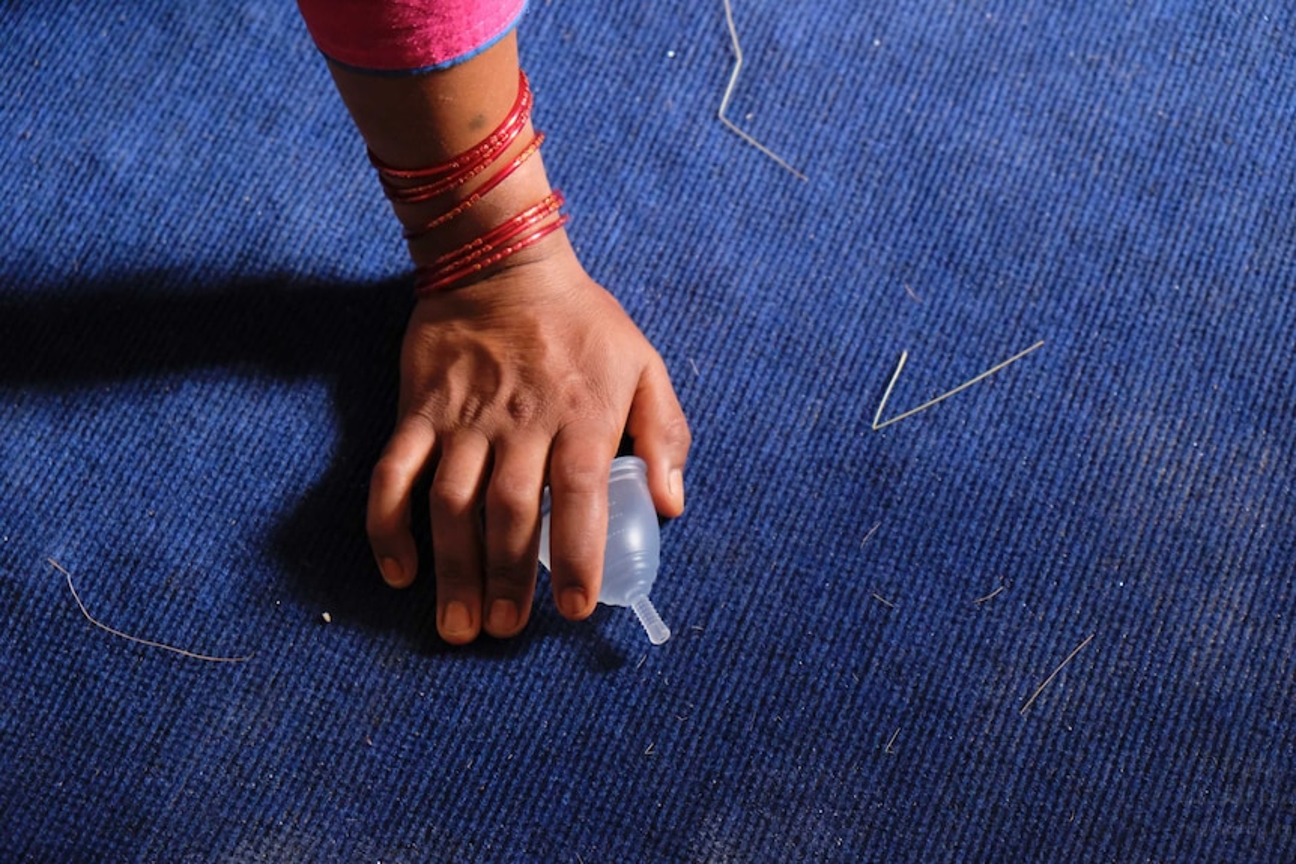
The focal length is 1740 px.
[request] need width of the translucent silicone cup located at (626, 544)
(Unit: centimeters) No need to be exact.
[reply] The physical width of the translucent silicone cup located at (626, 544) comes out to 4 cm.
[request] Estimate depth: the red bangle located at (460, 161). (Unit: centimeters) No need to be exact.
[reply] The red bangle located at (460, 161) lies at roughly 62 cm from the camera.
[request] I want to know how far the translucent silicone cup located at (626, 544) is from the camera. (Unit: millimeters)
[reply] The estimated depth of the translucent silicone cup located at (626, 544) from the camera is 638 mm.
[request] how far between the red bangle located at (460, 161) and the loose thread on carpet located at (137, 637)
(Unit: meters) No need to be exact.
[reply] The vector from the red bangle located at (460, 161) to the loose thread on carpet located at (137, 637) has a length of 0.22 m.
